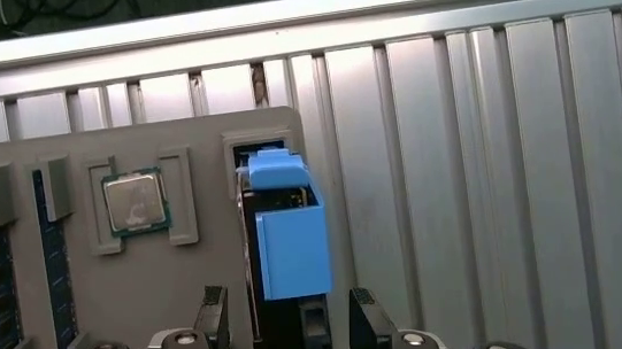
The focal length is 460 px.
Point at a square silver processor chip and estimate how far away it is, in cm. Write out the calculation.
Position in the image: (135, 195)
Edge pixels: (130, 174), (140, 231)
Apparent size = sqrt((140 - 130)^2 + (231 - 174)^2) = 58 px
Physical size: about 3.5 cm
Depth = focal length * physical size / apparent size = 460 * 3.5 / 58 = 27.8 cm
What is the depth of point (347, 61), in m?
0.29
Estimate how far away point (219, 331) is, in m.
0.12
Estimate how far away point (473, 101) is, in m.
0.29
